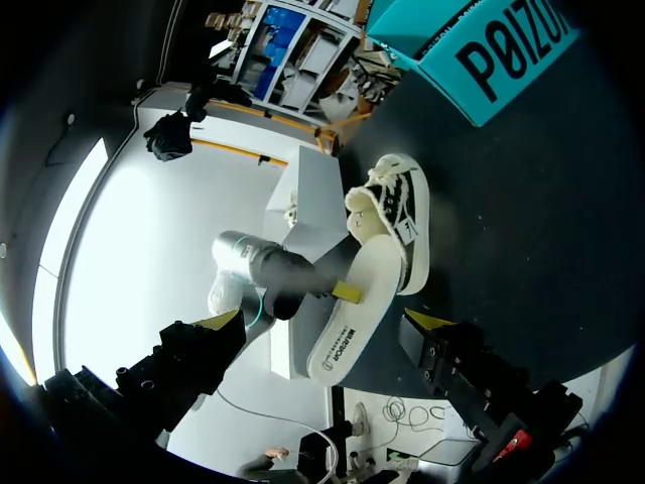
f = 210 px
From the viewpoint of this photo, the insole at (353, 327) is 277 mm away.
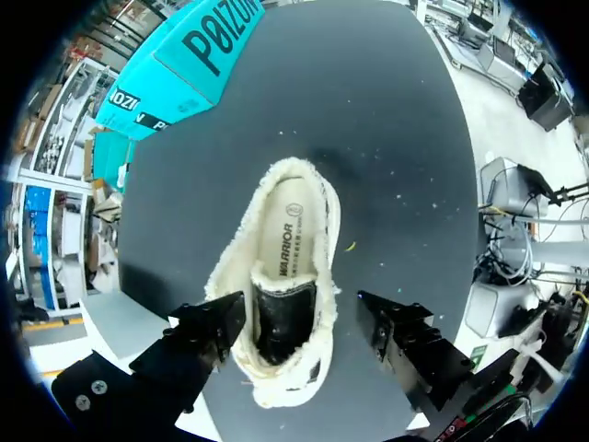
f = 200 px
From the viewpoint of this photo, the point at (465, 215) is 158 mm away.
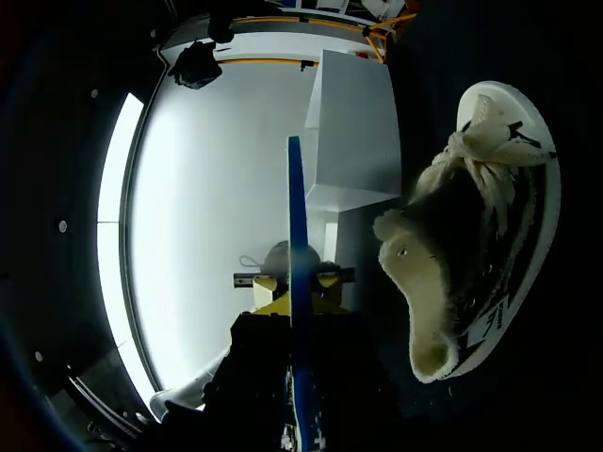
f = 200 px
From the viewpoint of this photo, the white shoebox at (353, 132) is 275 mm away.
